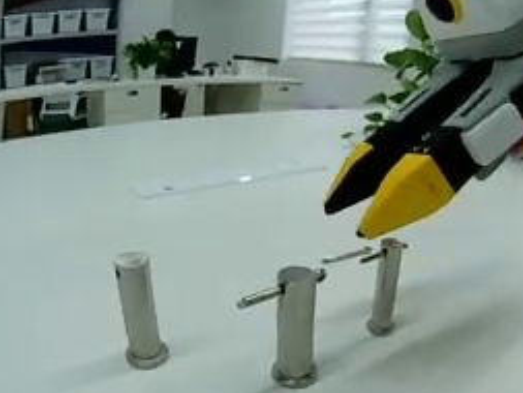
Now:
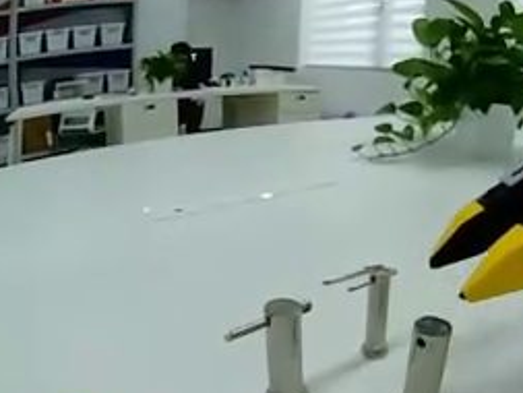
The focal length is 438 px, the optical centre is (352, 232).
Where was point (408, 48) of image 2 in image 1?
[394, 43]
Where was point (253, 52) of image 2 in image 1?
[237, 43]
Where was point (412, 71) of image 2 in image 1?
[404, 61]
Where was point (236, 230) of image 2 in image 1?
[227, 210]
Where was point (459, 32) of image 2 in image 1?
hidden
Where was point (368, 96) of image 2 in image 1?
[353, 89]
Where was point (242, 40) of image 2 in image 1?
[228, 30]
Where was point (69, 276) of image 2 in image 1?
[56, 250]
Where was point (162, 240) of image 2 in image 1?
[151, 218]
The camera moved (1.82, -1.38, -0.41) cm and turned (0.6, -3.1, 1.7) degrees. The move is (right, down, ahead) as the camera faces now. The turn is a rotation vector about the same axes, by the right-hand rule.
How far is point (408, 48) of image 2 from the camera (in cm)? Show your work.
In image 1: (394, 43)
Lens distortion: too large to triangulate
Depth by eye: about 326.9 cm
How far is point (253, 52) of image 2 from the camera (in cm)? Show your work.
In image 1: (237, 43)
Lens distortion: too large to triangulate
Depth by eye: about 517.6 cm
